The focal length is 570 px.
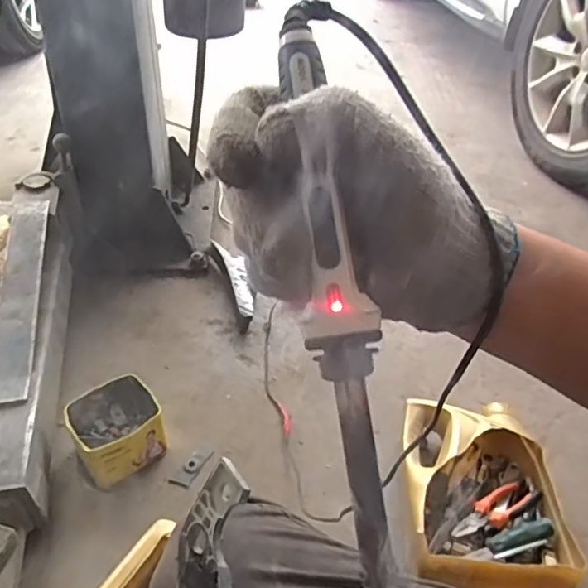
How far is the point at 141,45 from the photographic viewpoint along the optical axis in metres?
1.19

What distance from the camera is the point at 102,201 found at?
1.29 m

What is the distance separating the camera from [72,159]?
1243 millimetres

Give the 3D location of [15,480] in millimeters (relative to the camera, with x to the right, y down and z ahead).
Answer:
(-373, 250, 746)

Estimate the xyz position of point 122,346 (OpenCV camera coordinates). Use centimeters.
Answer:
(-35.0, 10.7, 114.2)

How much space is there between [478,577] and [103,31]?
1.18 m

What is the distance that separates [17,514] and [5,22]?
7.778 ft

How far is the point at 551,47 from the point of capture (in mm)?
1768

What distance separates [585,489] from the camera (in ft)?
2.97

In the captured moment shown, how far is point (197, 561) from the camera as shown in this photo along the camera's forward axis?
1.010ft

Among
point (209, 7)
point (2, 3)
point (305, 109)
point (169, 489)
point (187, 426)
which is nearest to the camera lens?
point (305, 109)

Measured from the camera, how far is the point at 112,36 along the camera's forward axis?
1175 millimetres

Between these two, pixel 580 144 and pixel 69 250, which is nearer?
pixel 69 250

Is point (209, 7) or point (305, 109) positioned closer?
point (305, 109)

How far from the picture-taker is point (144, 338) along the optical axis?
116.3 cm

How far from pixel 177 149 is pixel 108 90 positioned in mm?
313

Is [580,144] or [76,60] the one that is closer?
[76,60]

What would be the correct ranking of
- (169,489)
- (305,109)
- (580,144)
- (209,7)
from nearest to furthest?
1. (305,109)
2. (169,489)
3. (209,7)
4. (580,144)

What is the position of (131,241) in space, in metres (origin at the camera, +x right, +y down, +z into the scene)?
(-0.384, -0.124, 1.320)

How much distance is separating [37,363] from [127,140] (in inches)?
23.47

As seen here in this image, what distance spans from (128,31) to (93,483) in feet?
2.94

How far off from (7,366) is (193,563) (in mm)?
703

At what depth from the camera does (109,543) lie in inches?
31.59
